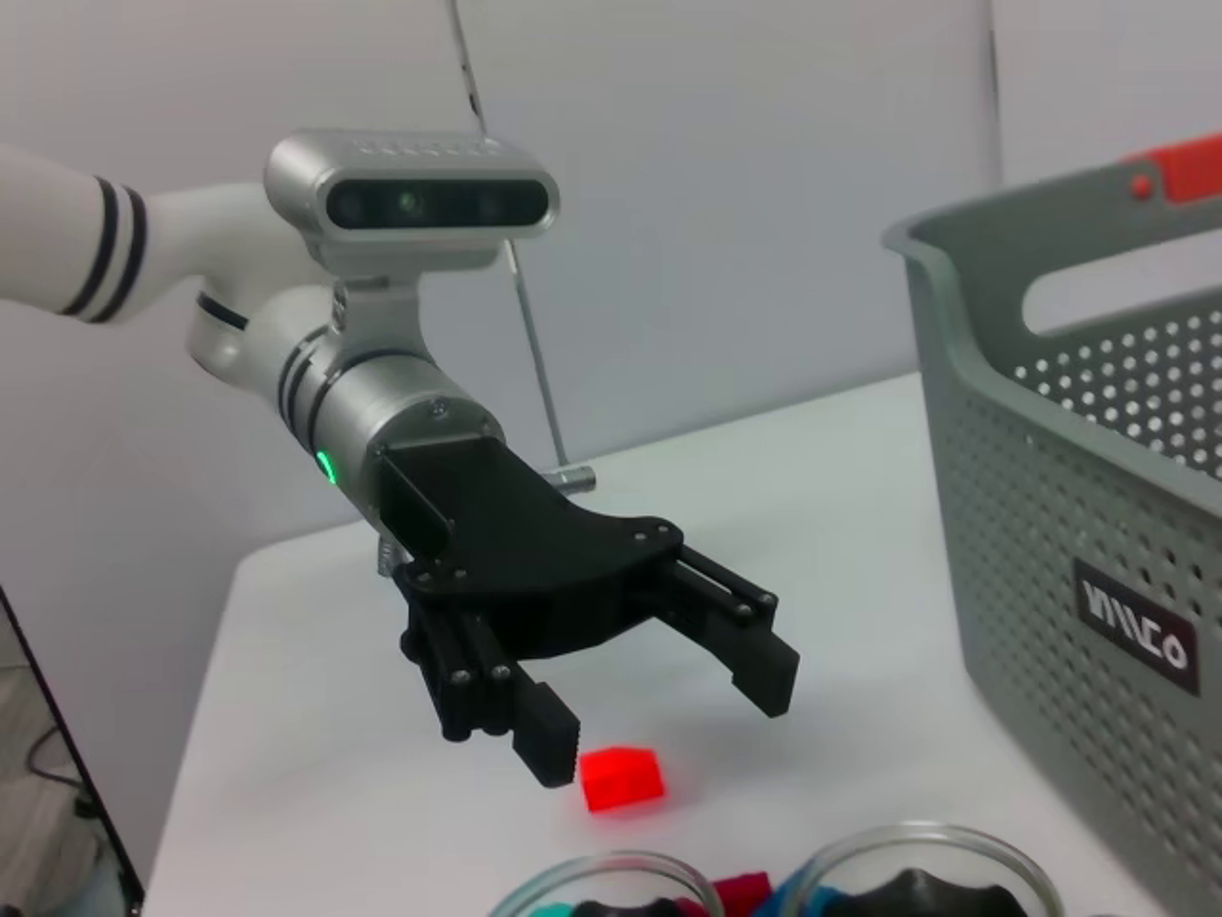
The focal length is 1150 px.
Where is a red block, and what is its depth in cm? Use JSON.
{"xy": [621, 776], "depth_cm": 46.7}
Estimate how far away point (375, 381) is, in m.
0.44
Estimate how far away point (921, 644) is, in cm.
53.1
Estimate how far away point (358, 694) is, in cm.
60.4
